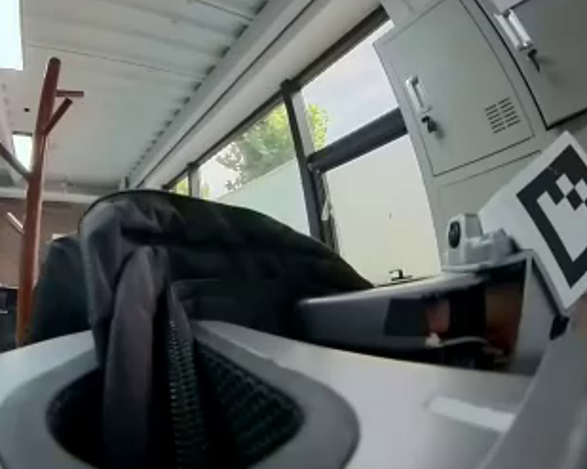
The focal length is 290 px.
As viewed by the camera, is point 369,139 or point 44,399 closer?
point 44,399

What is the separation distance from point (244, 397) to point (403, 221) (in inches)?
69.17

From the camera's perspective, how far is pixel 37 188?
0.381 metres

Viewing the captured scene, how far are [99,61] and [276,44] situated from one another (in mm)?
1421

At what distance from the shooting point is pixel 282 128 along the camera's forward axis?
251.5 cm

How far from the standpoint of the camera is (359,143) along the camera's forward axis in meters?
1.844

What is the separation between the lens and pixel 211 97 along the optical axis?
7.821 ft

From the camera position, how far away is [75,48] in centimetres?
140.5

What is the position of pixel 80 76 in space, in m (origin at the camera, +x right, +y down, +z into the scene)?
(-1.691, -1.330, 1.704)

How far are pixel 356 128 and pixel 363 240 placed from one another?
729 mm

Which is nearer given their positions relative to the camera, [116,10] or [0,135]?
[116,10]

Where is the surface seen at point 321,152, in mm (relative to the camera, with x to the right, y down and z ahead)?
(217, -562, 2061)

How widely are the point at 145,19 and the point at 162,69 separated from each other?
0.582m

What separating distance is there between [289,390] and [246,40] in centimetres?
238.3

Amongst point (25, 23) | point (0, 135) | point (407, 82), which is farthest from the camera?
point (0, 135)

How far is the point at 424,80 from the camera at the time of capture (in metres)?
0.797

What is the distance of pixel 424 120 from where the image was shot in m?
0.824

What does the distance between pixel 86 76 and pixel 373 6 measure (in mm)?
2297

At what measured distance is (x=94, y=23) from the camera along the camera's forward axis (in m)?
1.282

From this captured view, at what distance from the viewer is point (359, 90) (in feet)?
6.214

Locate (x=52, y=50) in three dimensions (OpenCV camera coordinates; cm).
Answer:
(-167.6, -137.4, 131.8)

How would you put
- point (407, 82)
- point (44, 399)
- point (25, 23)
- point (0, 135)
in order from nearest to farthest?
point (44, 399), point (407, 82), point (25, 23), point (0, 135)

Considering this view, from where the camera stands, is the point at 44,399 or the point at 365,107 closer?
the point at 44,399
